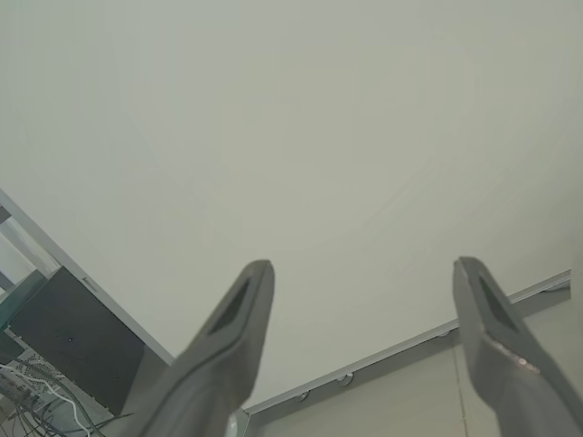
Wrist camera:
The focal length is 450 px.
[request] Which is nearer in depth, point (426, 167) or point (157, 435)?
[reply] Point (157, 435)
[request] Which is nearer in depth, point (20, 244) or point (393, 282)?
[reply] Point (393, 282)
[request] Which is nearer in depth, point (259, 190) or point (380, 52)?
[reply] Point (380, 52)
[request] Looking at this photo, what's the depth of point (446, 212)?
[reply] 71.7 cm
[request] how far between point (446, 212) and point (20, 244)
[reply] 291.8 cm
